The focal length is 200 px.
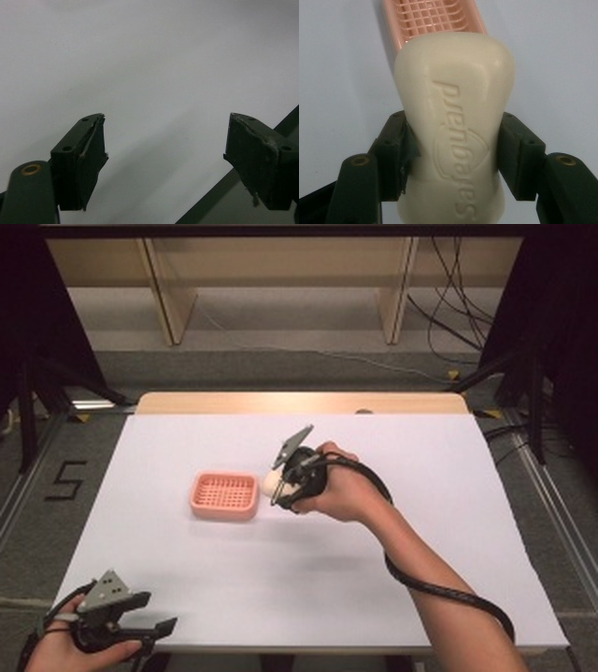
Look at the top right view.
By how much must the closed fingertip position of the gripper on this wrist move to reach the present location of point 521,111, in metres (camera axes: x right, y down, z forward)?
(0.073, -0.009, 0.096)

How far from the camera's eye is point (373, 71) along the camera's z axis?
0.616 ft

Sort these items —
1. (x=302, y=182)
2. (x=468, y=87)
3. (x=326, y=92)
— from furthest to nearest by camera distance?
(x=326, y=92), (x=302, y=182), (x=468, y=87)

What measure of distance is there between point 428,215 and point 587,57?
0.254 metres

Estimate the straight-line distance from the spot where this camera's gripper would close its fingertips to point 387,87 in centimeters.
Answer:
9.9

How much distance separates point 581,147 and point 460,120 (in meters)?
0.184

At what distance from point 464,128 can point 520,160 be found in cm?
2.4

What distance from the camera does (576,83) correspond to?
9.11 inches

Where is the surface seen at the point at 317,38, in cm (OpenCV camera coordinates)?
(-12.7, -7.1, 18.5)

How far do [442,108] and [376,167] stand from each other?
3.4 cm

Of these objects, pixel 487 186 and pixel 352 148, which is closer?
pixel 487 186

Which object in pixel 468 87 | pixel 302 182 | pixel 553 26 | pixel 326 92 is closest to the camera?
pixel 468 87

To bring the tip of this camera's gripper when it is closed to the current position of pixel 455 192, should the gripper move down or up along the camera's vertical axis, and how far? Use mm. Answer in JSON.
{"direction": "down", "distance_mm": 24}

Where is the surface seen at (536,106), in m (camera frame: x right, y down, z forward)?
(0.088, -0.005, 0.213)

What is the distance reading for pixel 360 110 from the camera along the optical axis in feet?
0.578

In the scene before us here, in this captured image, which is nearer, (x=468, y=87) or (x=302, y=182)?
(x=468, y=87)

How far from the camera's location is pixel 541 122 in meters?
0.209

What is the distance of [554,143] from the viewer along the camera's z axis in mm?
206

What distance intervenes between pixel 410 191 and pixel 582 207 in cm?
6.2

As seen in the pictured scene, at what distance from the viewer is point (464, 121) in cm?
8.2

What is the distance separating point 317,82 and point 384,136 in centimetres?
14.1

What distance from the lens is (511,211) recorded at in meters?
0.181

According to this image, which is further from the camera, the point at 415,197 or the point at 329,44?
the point at 329,44

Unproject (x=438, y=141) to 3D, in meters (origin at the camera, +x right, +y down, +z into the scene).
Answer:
(-0.004, 0.012, 0.082)

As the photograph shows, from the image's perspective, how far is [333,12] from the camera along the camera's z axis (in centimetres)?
19.6

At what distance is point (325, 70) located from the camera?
0.588ft

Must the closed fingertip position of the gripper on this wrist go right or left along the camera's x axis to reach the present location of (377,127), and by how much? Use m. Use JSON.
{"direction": "left", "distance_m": 0.062}
